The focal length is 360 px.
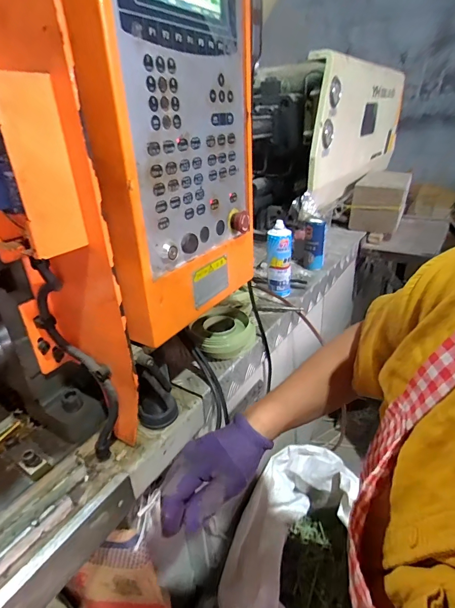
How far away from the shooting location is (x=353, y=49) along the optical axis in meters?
2.29

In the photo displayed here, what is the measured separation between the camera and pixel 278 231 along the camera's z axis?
2.986ft

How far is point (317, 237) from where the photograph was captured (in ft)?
3.54

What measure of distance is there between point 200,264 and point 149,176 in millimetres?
162

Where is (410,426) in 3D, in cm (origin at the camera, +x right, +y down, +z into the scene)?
(14.3, 9.5, 27.7)

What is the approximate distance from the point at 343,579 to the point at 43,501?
2.723 ft

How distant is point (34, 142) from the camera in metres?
0.33

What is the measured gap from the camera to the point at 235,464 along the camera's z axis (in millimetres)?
361

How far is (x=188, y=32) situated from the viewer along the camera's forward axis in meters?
0.44

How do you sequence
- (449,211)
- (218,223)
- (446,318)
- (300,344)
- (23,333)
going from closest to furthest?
(446,318) < (23,333) < (218,223) < (300,344) < (449,211)

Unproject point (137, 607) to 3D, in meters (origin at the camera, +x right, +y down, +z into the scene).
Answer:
(-0.182, 0.610, 0.716)

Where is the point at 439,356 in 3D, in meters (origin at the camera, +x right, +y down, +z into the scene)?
(0.152, 0.037, 0.255)

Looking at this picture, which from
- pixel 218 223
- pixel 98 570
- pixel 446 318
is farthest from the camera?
pixel 98 570

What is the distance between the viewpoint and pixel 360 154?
1.50 meters

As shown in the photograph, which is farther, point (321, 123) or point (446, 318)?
point (321, 123)

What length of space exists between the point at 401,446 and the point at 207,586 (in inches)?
40.49

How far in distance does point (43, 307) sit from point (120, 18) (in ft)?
1.16

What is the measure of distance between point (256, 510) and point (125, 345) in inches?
26.79

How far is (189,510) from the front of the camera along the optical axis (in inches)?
13.80

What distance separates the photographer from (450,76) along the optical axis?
223.1 centimetres

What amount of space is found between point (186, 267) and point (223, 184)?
154 millimetres

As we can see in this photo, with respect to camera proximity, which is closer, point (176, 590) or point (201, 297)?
point (201, 297)
